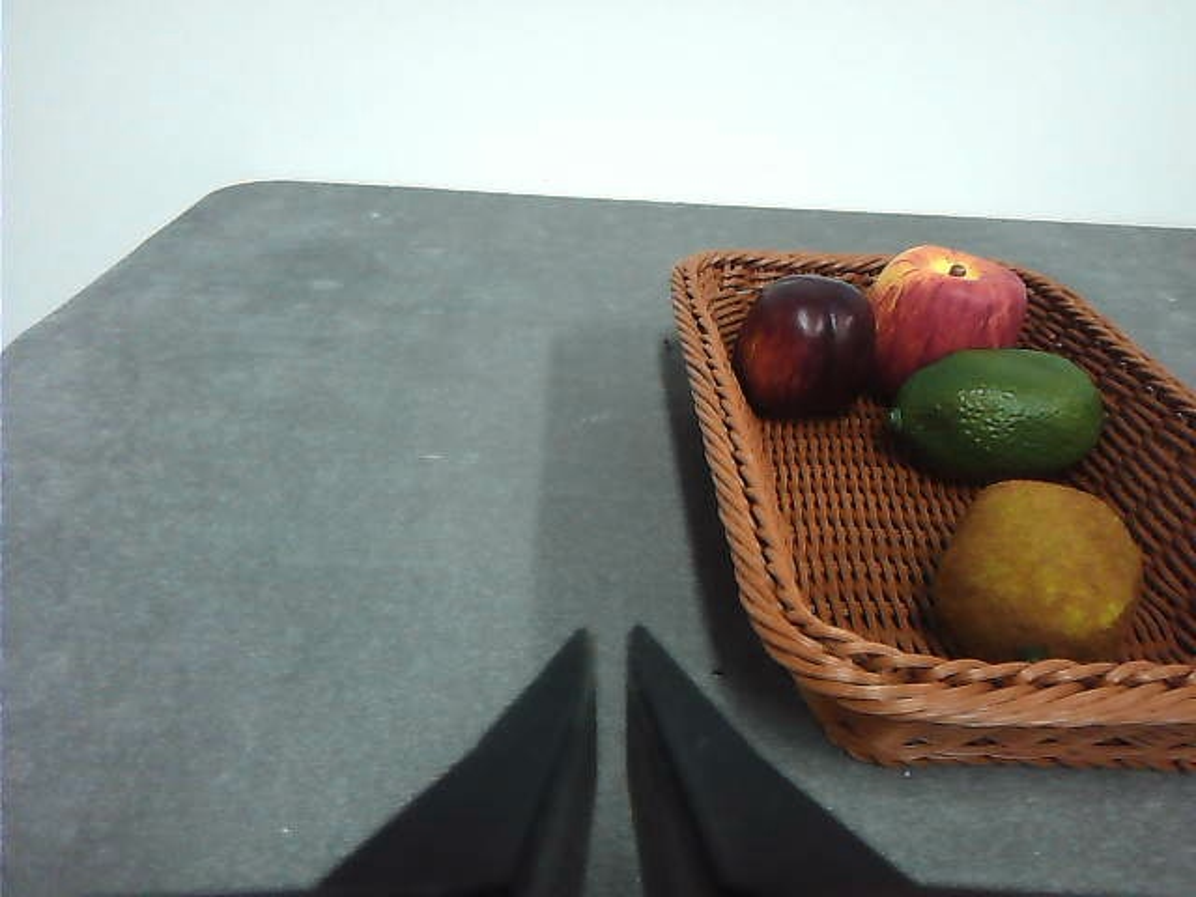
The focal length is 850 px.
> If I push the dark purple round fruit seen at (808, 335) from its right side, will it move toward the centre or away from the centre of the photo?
toward the centre
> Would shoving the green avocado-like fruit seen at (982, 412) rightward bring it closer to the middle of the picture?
no
